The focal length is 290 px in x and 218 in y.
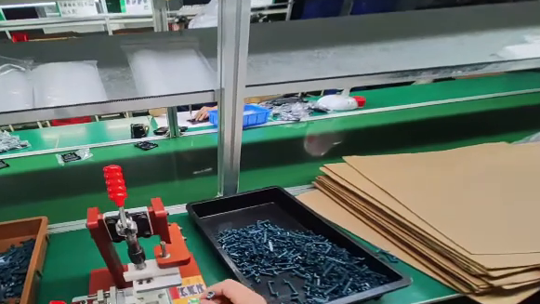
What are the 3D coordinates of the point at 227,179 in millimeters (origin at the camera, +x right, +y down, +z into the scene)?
(-99, 86, 709)

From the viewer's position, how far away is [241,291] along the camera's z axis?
1.152ft

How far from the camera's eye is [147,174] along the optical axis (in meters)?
1.157

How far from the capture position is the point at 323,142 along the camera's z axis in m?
1.895

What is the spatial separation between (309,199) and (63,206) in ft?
3.216

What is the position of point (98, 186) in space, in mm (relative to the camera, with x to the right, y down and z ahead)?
(-676, 167, 1034)

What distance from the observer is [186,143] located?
1.282m

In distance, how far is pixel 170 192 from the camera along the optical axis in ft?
4.315

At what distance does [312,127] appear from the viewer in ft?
6.746

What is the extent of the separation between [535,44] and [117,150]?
1.205 m

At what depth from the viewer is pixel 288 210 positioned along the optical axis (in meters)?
0.757

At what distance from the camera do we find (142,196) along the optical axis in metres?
1.195

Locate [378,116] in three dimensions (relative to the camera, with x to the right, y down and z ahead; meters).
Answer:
(0.511, -0.214, 1.818)

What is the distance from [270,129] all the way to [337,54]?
1082 millimetres

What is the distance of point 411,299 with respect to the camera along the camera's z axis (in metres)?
0.545

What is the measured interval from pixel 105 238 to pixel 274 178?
74.3 centimetres

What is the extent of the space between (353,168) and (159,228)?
1.990 ft
